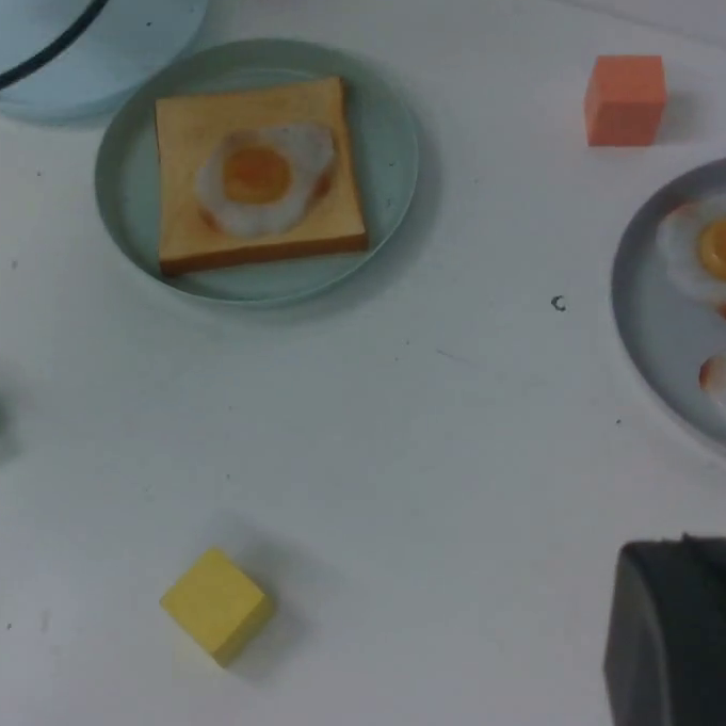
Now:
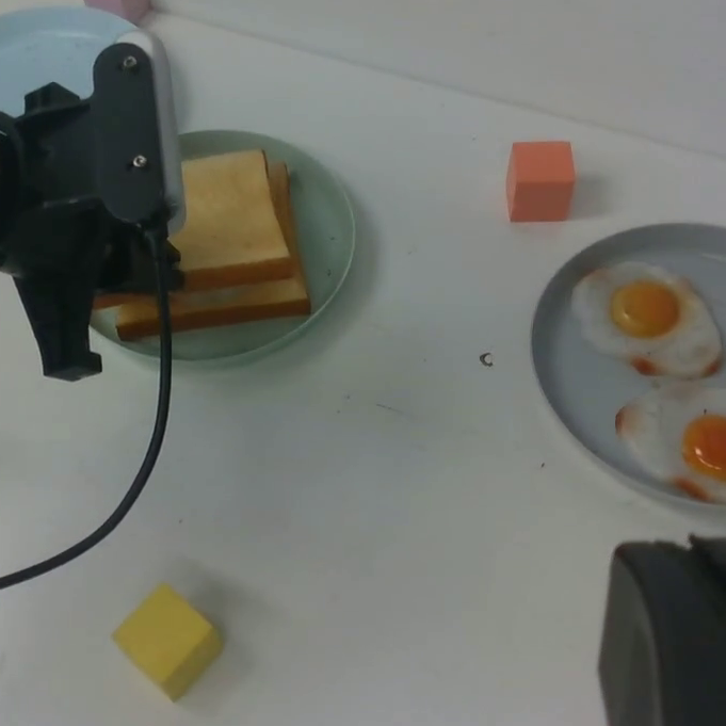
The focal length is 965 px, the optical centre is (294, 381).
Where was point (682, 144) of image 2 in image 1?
out of view
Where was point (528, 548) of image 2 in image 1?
[600, 513]
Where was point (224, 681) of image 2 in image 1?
[276, 647]
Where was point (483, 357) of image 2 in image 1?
[555, 300]
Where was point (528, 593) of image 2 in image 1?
[599, 561]
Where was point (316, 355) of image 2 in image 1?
[373, 296]
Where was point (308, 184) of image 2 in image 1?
[367, 102]
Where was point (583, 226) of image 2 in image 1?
[671, 152]
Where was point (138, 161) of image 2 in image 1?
moved
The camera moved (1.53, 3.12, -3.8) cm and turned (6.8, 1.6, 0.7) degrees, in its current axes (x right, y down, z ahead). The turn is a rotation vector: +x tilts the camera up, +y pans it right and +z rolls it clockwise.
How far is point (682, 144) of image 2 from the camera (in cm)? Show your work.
In image 1: out of view, so can't triangulate
Estimated depth ≈ 64.2 cm
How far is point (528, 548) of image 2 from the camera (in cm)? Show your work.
In image 1: (600, 513)
Lens distortion: small
With the camera's turn undone = (600, 513) rotated by (-6.8, -1.6, -0.7) degrees = (580, 627)
Disparity in y = 627 − 548 = 79 px
Pixels from centre = 627 − 381 = 246 px
Depth = (focal length × move down − pixels from centre × move ahead) / disparity = (965 × 3.12 − 246 × (-3.8)) / 79 = (3010.8 − (-934.8)) / 79 = 3945.6 / 79 = 49.9 cm
